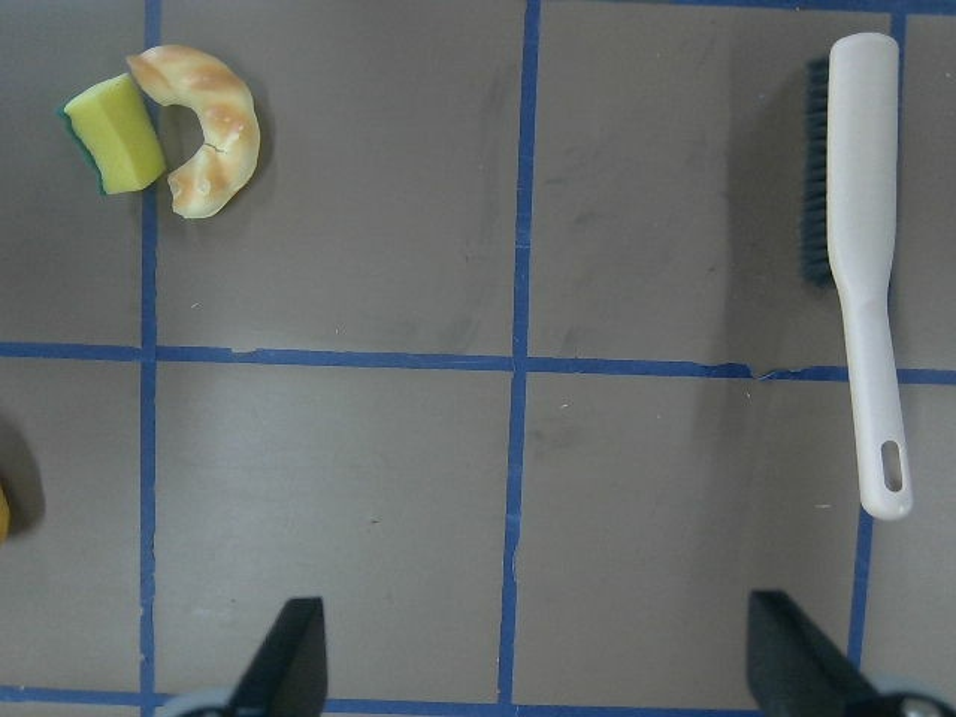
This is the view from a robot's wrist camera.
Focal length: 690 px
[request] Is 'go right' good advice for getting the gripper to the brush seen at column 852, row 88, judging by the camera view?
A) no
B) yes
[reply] B
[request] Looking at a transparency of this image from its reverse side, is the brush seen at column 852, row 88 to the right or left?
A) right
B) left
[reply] B
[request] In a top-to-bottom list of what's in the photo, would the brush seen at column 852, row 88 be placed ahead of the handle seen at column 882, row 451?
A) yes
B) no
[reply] A
